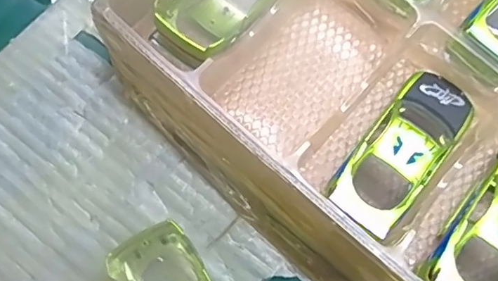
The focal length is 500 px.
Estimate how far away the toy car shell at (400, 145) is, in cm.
33.2
